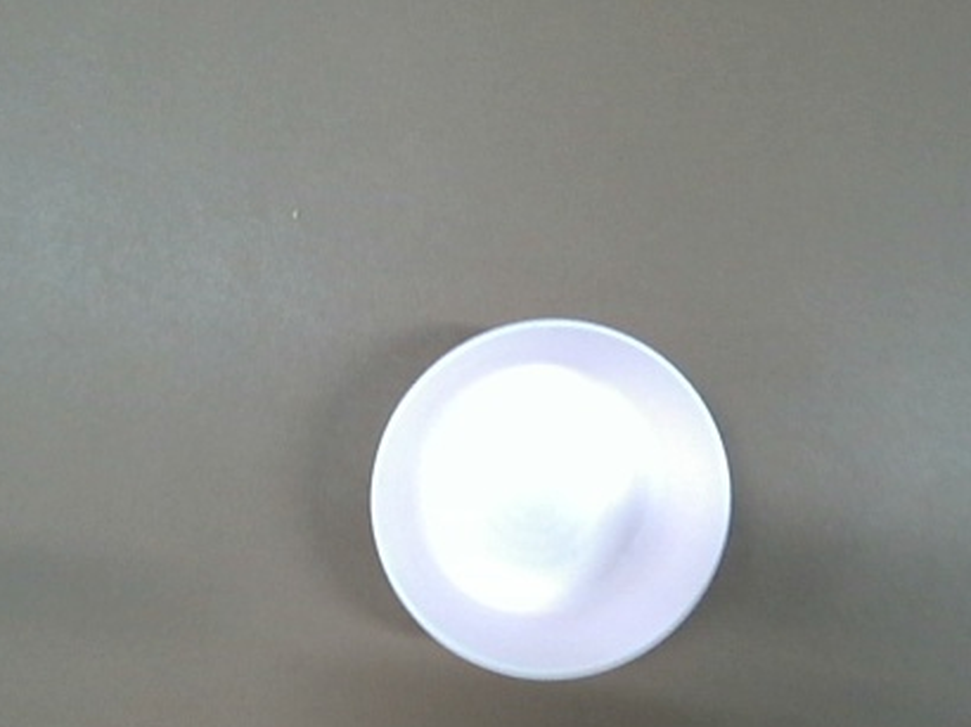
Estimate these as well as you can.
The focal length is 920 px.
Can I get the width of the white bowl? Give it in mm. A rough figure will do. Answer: 124 millimeters
